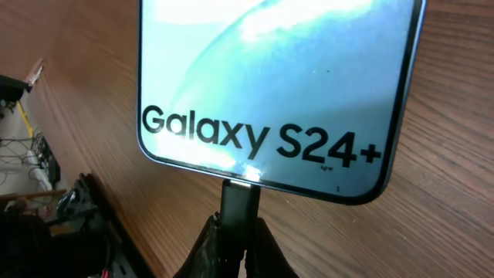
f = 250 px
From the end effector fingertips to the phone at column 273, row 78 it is 2.3 inches.
